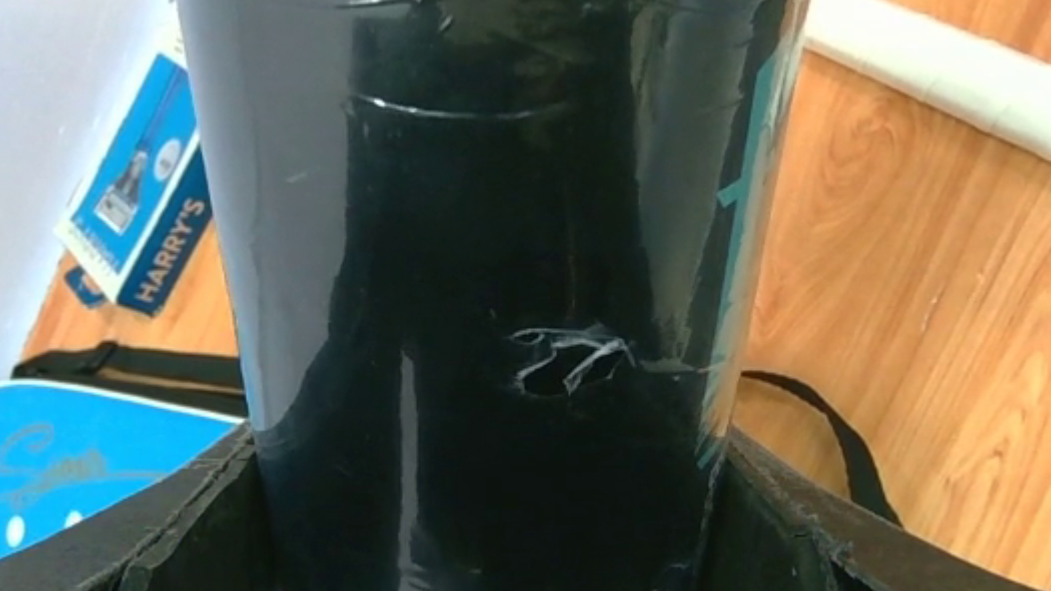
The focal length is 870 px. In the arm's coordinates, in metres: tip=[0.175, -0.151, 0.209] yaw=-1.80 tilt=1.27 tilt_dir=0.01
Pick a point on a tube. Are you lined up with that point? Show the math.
Tube: pixel (495, 11)
Spot straight below the gripper: (494, 427)
Error right in the picture ~ 0.050 m
Error up in the picture ~ 0.020 m
Picture right, in the arm's axes = (cos(yaw), sin(yaw)) = (cos(-1.80), sin(-1.80)) = (-0.227, -0.974)
Picture up, in the arm's axes = (-sin(yaw), cos(yaw)) = (0.974, -0.227)
Move = error right * picture right + error up * picture up = 0.050 * (-0.227, -0.974) + 0.020 * (0.974, -0.227) = (0.008, -0.053) m
Target = tip + move = (0.175, -0.151) + (0.008, -0.053) = (0.183, -0.204) m
Distance to move = sqrt(0.008**2 + (-0.053)**2) = 0.054 m
Lined up (within 0.02 m)? 0.054 >= 0.02, so no
